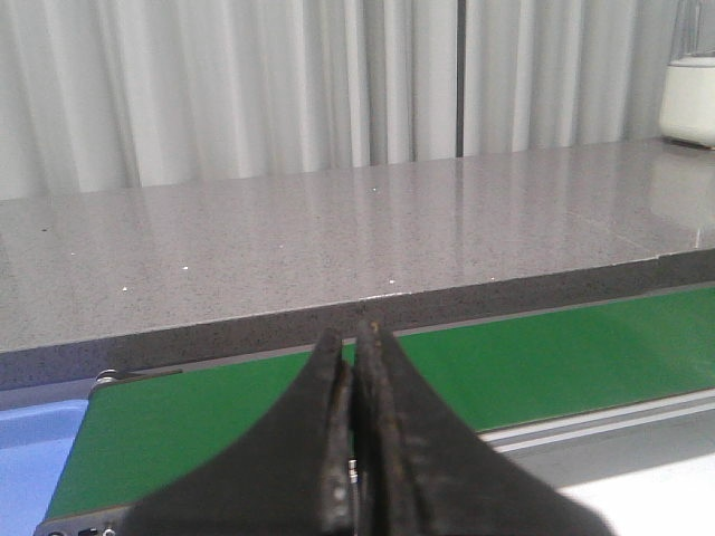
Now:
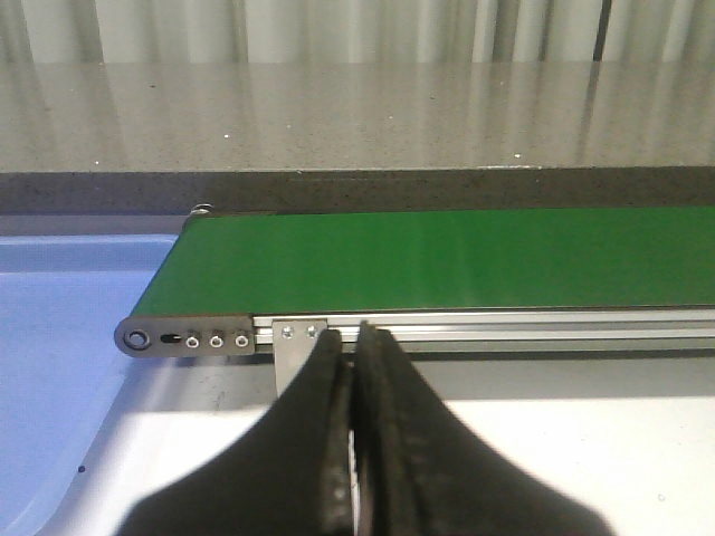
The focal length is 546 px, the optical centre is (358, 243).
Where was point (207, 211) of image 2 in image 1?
[111, 378]
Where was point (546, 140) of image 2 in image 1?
[416, 259]
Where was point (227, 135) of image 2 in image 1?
[125, 288]
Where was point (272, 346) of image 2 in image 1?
hidden
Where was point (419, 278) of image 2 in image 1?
hidden
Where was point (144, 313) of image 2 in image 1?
[60, 512]
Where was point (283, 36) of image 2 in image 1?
[173, 160]
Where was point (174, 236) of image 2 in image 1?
[81, 402]
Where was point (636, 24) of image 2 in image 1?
[486, 124]
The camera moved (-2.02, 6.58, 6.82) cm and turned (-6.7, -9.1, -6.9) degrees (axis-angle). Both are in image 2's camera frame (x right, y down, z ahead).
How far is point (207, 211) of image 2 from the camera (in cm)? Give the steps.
In image 1: (111, 378)
Lens distortion: small
Corrected for the turn = (111, 378) rotated by (6.7, 9.1, 6.9) degrees = (203, 283)
Parallax in y = 283 - 211 = 72 px
Pixels from centre = 283 - 243 = 40 px
Depth = (focal length * move down - pixels from centre * move ahead) / parallax = (546 * 6.58 - 40 * 6.82) / 72 = (3592.68 - 272.8) / 72 = 3319.88 / 72 = 46.1 cm
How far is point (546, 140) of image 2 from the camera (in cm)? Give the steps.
In image 1: (416, 259)
Lens distortion: small
Corrected for the turn = (416, 259) rotated by (6.7, 9.1, 6.9) degrees = (508, 207)
Parallax in y = 207 - 140 = 67 px
Pixels from centre = 207 - 243 = -36 px
Depth = (focal length * move down - pixels from centre * move ahead) / parallax = (546 * 6.58 - (-36) * 6.82) / 67 = (3592.68 - (-245.52)) / 67 = 3838.2 / 67 = 57.3 cm
